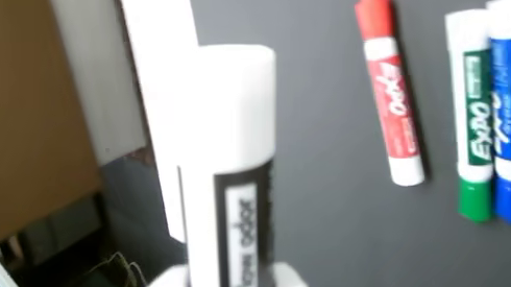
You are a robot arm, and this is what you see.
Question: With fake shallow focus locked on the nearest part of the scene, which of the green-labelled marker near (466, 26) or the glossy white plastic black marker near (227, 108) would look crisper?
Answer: the glossy white plastic black marker

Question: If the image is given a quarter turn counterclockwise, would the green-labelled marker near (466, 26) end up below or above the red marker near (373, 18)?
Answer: above

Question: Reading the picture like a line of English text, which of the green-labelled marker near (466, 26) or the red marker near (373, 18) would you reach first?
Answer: the red marker

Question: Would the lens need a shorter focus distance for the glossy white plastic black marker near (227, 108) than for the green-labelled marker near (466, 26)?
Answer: yes

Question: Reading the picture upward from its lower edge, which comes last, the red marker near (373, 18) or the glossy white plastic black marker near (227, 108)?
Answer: the red marker

